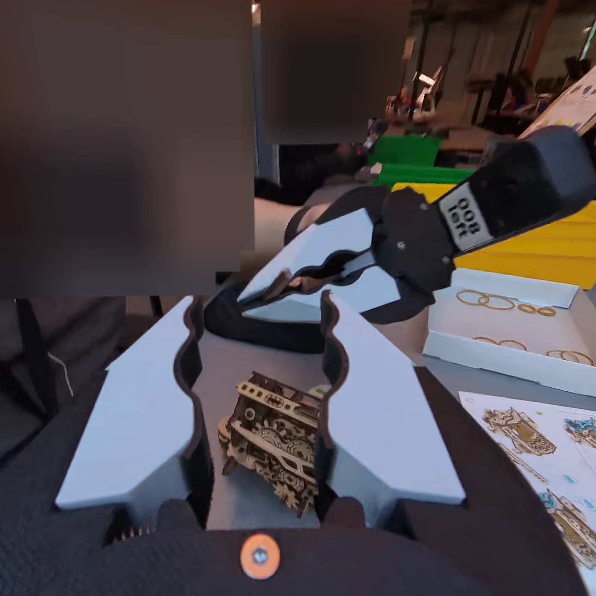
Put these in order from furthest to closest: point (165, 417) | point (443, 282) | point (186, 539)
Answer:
1. point (443, 282)
2. point (165, 417)
3. point (186, 539)

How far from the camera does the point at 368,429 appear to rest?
0.075 m

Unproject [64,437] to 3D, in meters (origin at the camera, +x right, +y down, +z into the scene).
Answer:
(-0.051, 0.030, 0.066)

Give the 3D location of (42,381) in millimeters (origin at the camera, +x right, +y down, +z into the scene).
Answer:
(-212, 68, 253)

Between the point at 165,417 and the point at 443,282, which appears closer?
the point at 165,417

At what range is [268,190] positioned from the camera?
36.44 inches

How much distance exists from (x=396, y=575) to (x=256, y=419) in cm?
18.5

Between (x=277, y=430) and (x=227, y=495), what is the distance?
72 mm

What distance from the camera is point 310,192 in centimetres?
113.5

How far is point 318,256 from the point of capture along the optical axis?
0.653 ft

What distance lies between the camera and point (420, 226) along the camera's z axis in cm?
24.3

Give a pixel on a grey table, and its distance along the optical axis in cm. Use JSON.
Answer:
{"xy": [472, 374], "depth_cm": 36.3}

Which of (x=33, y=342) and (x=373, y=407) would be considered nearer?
(x=373, y=407)

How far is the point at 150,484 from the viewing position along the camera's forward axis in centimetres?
5.9

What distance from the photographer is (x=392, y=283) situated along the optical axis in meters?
0.223

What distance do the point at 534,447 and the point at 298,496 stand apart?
0.688ft

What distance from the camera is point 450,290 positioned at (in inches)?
20.57

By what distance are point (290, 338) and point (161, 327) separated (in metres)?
0.279
